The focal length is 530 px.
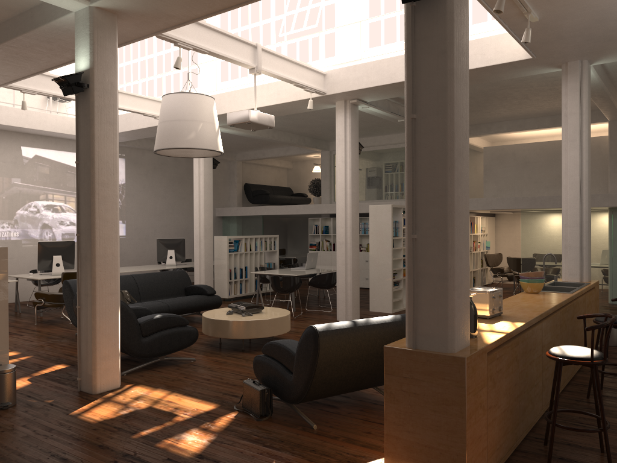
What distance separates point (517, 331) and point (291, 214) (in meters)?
15.1

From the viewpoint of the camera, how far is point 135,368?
311 inches

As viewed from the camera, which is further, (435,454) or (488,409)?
(488,409)

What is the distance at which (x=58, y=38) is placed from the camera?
8037 mm

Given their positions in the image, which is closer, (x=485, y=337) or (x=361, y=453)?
(x=485, y=337)

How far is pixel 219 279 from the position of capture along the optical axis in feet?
51.2

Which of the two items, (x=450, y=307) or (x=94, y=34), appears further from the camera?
(x=94, y=34)

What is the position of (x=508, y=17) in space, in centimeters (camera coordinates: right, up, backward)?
(273, 293, -730)

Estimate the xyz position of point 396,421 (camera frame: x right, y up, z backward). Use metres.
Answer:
(0.71, -1.53, -4.31)

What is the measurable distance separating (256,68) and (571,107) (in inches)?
219

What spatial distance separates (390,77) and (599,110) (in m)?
7.62

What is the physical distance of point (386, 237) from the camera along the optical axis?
43.7ft

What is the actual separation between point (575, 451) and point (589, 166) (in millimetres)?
5907

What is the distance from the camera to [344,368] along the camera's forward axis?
18.7 feet

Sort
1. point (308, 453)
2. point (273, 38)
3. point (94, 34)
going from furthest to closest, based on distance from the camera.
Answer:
point (273, 38), point (94, 34), point (308, 453)

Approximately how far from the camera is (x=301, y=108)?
42.2 ft

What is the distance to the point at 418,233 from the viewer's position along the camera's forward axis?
13.9ft

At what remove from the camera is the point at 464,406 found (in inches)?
157

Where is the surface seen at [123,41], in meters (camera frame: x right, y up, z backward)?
(-2.82, 2.90, -8.15)

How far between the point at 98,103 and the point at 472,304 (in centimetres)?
525

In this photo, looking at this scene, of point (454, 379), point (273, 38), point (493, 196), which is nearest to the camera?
point (454, 379)

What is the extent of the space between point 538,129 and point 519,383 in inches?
493

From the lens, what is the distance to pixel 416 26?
4.22 meters
